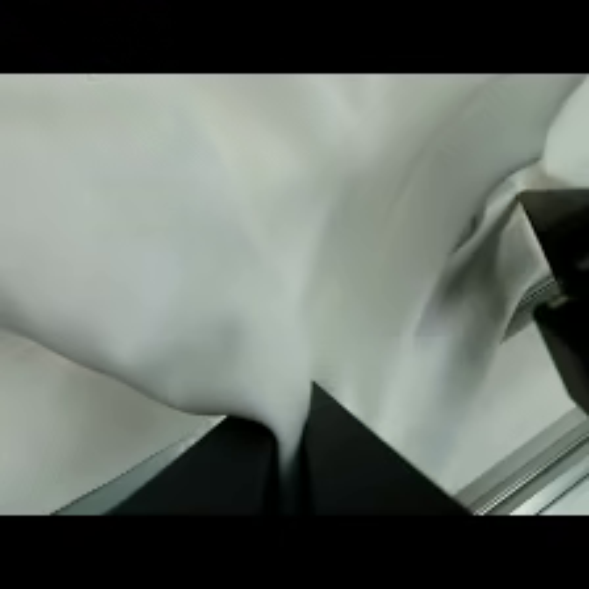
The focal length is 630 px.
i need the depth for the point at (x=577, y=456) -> 33.9 cm
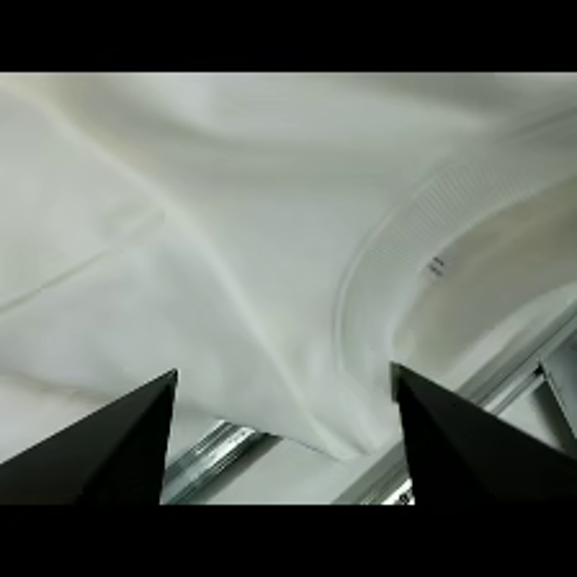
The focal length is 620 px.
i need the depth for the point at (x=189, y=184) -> 32.3 cm
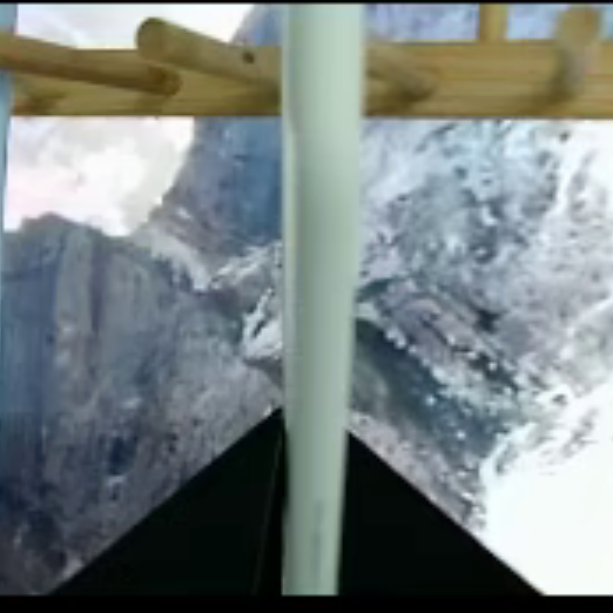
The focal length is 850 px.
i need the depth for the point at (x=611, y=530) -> 25.0 cm
